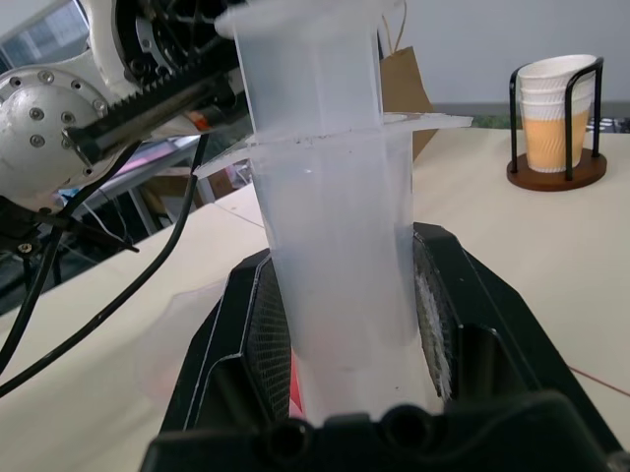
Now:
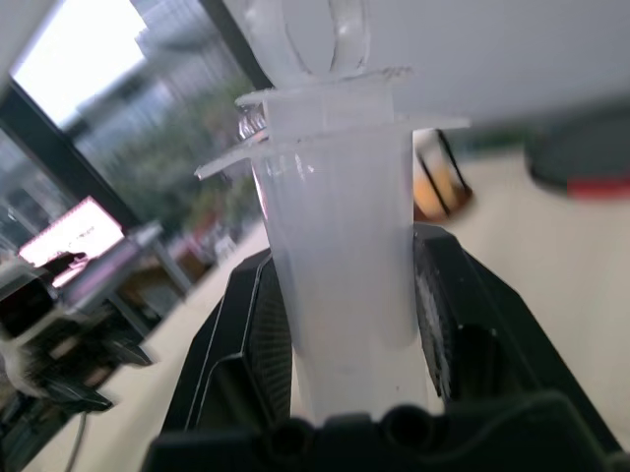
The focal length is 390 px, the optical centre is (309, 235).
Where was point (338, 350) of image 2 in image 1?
moved
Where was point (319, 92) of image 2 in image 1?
moved
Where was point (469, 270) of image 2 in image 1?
on the gripper
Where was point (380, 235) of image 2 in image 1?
moved
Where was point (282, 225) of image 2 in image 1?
moved
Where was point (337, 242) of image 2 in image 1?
moved
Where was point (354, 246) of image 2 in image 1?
moved
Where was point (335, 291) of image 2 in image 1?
moved
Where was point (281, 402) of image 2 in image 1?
on the gripper
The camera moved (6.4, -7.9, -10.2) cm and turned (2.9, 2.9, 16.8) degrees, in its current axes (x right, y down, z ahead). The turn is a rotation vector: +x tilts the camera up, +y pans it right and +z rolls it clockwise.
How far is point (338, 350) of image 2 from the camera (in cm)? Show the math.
Same point in image 1: it moved, so can't triangulate
Estimated depth ~ 9.1 cm
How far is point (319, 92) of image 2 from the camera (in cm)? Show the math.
Same point in image 1: it moved, so can't triangulate
Estimated depth ~ 7.6 cm
